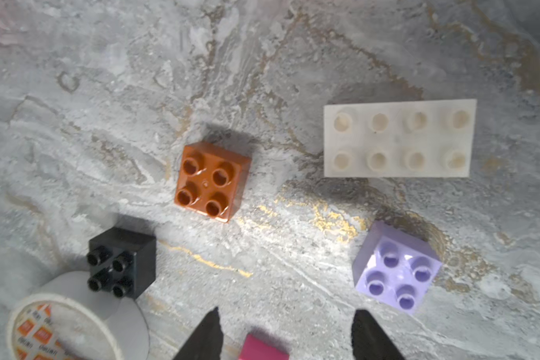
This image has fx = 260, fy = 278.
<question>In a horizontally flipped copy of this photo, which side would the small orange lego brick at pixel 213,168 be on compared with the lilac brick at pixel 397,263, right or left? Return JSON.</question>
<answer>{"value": "right"}</answer>
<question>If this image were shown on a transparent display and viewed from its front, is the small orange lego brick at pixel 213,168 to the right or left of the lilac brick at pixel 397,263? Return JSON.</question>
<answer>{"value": "left"}</answer>
